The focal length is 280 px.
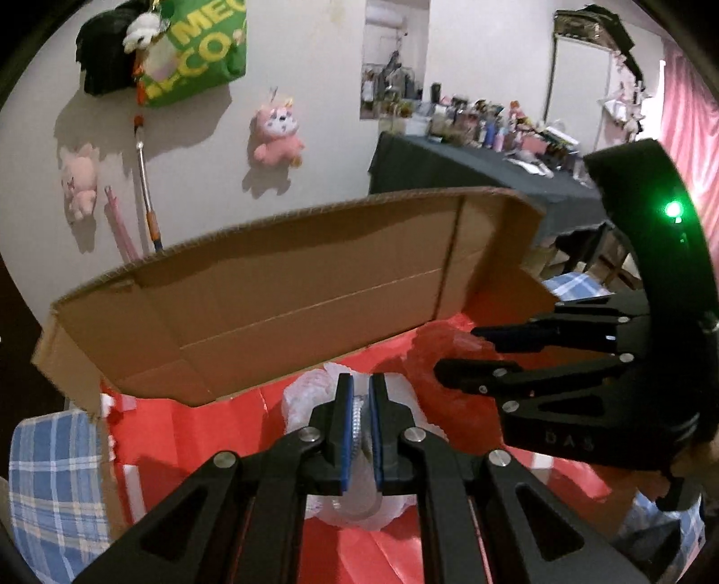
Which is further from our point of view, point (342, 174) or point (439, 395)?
point (342, 174)

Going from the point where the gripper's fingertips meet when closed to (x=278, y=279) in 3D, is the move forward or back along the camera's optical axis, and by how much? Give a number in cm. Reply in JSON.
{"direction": "forward", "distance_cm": 2.4}

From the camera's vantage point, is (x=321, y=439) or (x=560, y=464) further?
(x=560, y=464)

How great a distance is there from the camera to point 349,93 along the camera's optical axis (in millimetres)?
795

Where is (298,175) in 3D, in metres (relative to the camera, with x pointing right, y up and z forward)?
(-0.242, 0.529, 0.961)

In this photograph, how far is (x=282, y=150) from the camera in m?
0.79

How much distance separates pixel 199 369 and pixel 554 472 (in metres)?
0.29

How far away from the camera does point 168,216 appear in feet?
2.64

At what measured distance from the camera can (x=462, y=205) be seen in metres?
0.18

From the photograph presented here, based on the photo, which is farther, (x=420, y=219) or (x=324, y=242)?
(x=420, y=219)

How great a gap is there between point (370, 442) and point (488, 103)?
142.5 centimetres

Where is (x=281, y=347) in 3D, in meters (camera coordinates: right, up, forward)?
(-0.057, -0.026, 0.195)

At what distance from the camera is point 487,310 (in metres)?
0.27

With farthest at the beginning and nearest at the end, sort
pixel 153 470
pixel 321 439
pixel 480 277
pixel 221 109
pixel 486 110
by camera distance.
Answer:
pixel 486 110 > pixel 221 109 > pixel 480 277 > pixel 153 470 > pixel 321 439

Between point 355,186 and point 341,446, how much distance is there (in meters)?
1.19

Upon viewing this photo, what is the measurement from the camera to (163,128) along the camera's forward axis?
58.5 centimetres

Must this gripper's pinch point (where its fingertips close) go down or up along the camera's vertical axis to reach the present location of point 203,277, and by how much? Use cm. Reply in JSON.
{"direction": "up", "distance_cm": 5.3}

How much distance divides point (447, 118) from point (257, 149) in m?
0.71

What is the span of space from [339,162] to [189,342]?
1.05 metres

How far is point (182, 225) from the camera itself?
2.821ft

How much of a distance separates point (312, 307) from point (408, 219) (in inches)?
3.37

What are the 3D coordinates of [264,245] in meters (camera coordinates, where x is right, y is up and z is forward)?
(-0.050, 0.035, 0.136)

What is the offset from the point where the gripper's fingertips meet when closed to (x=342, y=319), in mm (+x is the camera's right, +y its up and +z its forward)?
(-13, 29, 74)

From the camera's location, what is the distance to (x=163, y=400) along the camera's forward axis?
0.530 ft

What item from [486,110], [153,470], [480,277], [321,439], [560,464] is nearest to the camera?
[321,439]

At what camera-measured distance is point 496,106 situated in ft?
2.94

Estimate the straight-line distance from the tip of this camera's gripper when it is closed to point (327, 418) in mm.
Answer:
49
